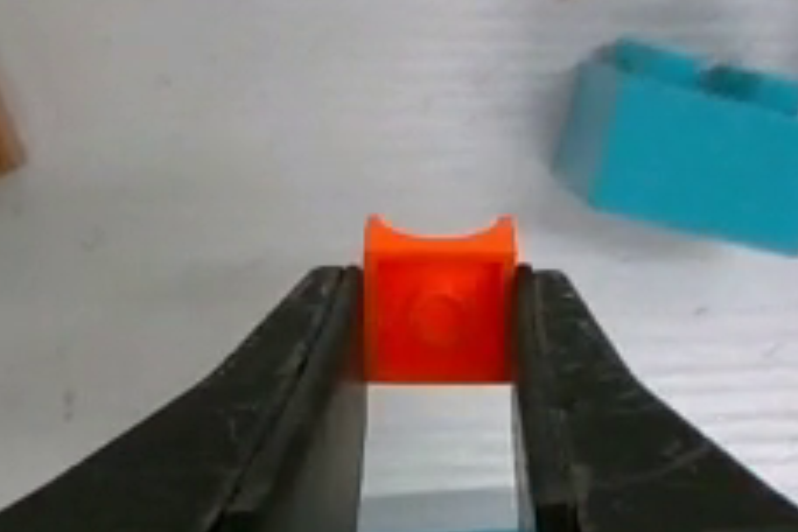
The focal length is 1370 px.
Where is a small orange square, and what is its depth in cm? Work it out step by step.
Position in the image: (432, 288)
Endpoints: (441, 239), (441, 383)
Size in pixels = 383 - 239 = 144 px
Actual size ≈ 1.6 cm
Depth = focal length * actual size / size in pixels = 1370 * 1.6 / 144 = 15.2 cm
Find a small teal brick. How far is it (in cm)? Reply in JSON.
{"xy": [680, 145], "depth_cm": 18.5}
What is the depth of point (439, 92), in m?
0.212
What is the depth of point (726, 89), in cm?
19.4
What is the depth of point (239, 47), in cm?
20.8
